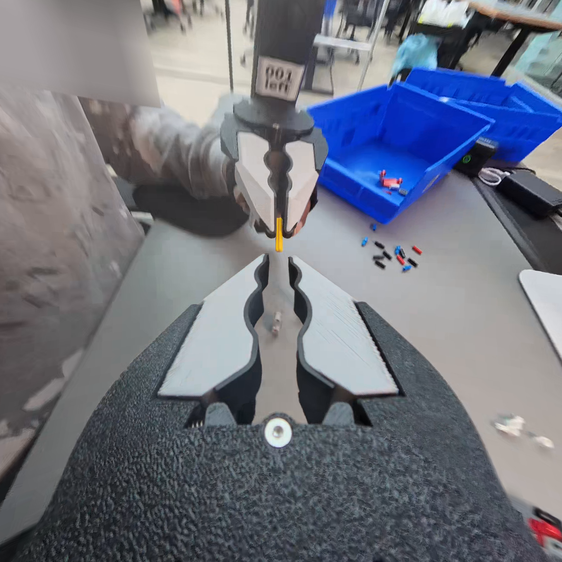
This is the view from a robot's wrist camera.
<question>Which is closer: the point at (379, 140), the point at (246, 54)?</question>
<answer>The point at (379, 140).</answer>
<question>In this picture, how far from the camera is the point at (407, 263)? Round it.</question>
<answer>Approximately 34cm.</answer>
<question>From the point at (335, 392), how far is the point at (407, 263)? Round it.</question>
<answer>Approximately 33cm.</answer>
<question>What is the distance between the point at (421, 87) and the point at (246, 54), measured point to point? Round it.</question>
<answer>Approximately 332cm.</answer>
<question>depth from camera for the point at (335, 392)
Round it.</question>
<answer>Approximately 7cm.</answer>
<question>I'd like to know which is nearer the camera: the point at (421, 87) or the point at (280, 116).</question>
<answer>The point at (280, 116).</answer>
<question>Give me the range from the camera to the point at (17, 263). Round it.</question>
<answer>Approximately 17cm.</answer>
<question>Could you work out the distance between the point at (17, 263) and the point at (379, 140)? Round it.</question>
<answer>Approximately 66cm.</answer>
